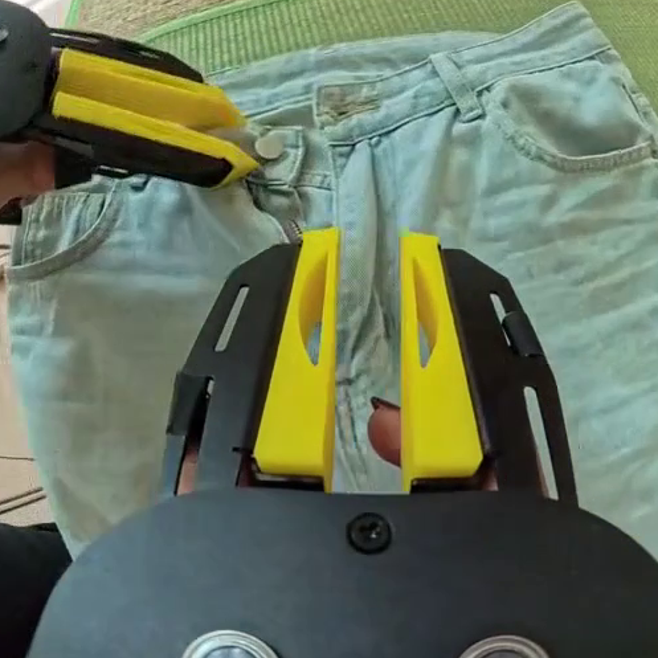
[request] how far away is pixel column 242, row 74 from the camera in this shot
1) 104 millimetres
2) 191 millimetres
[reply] 2
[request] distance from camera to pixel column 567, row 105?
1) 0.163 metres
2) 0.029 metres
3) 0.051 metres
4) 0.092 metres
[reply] 1
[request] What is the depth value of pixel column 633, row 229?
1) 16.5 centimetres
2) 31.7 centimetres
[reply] 1
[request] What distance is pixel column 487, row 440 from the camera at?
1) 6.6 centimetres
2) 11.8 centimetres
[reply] 1
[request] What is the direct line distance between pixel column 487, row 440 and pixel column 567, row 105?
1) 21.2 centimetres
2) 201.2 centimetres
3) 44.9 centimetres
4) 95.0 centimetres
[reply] 1
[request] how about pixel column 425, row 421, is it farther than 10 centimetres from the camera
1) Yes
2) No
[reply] 2
